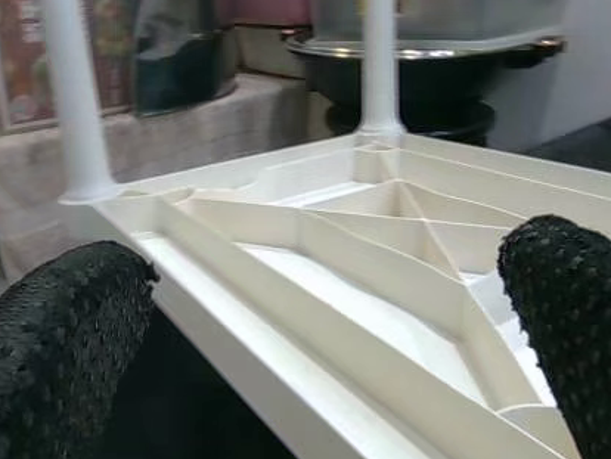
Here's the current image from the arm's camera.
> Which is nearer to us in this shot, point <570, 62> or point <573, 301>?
point <573, 301>
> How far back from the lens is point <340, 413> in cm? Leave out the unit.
25.0
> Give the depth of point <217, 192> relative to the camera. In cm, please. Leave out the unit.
51.6
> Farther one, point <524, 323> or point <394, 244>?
point <394, 244>
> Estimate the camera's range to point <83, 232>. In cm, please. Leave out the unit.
50.3
